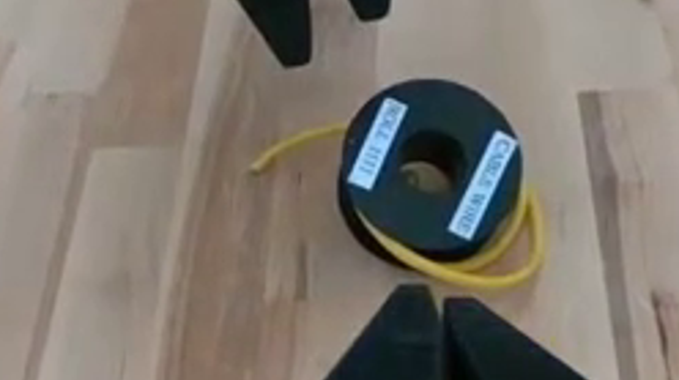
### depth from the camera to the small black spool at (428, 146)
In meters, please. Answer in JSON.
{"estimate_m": 0.343}

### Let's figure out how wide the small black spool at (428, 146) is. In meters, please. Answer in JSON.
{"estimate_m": 0.068}

